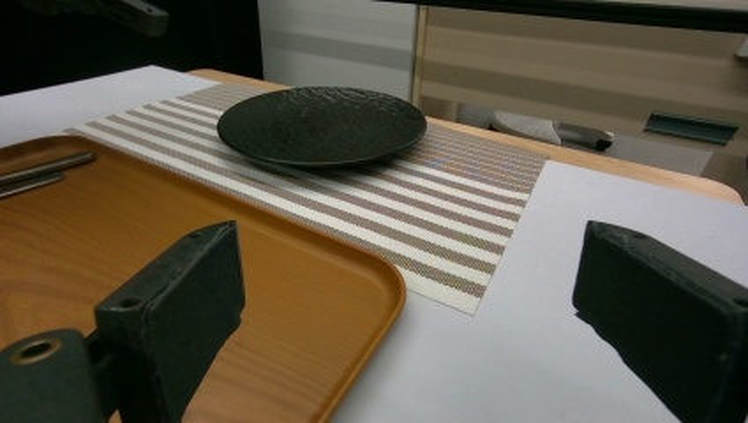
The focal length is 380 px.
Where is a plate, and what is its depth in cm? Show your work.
Position in the image: (313, 127)
Opposite edges: (217, 126), (426, 126)
Size in pixels = 426 - 217 = 209 px
Actual size ~ 20.1 cm
Distance from the camera = focal length * actual size / size in pixels = 380 * 20.1 / 209 = 36.5 cm
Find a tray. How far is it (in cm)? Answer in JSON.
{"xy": [92, 224], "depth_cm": 26.2}
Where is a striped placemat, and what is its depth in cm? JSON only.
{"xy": [427, 207], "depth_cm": 30.2}
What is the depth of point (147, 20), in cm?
27.4
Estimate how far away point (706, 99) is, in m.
1.099
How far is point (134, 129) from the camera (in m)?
0.410
